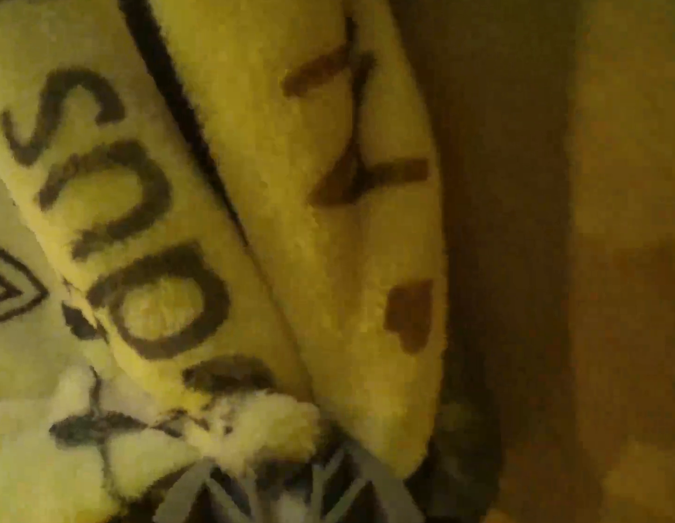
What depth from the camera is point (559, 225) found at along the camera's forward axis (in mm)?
96

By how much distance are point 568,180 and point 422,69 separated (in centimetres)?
4.9

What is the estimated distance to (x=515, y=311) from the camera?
0.106 meters

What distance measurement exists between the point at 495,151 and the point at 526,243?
22 millimetres

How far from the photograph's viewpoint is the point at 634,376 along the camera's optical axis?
3.47 inches

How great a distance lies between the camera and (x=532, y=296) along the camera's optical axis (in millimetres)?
102

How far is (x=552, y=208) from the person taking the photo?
0.097m

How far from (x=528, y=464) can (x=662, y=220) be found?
0.216ft

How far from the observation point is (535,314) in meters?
0.102

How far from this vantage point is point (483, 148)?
0.353 feet

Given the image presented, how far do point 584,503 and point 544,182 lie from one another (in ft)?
0.246

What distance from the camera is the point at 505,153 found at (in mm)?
104

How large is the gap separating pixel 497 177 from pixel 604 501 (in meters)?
0.078

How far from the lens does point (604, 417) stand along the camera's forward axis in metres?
0.094

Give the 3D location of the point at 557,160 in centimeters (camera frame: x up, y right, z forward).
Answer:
(2.1, 4.5, 9.5)

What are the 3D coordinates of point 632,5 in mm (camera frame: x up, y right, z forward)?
(49, 56, 82)

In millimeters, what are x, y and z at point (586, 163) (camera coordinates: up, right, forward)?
(20, 49, 91)
